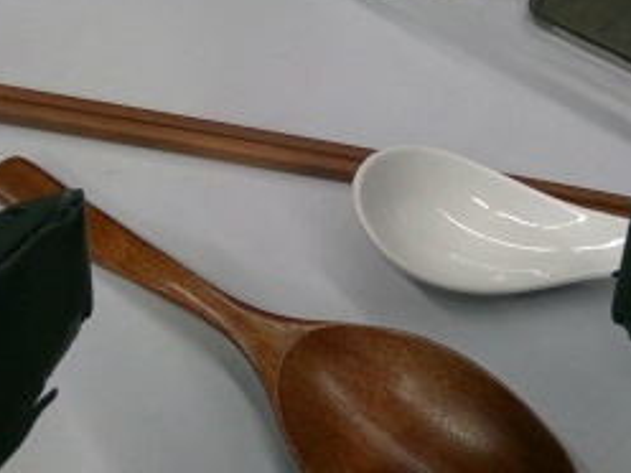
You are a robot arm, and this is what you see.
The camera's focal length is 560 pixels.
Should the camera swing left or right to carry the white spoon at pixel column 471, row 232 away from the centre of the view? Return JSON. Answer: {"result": "left"}
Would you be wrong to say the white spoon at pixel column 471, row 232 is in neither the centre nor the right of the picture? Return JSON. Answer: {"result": "yes"}
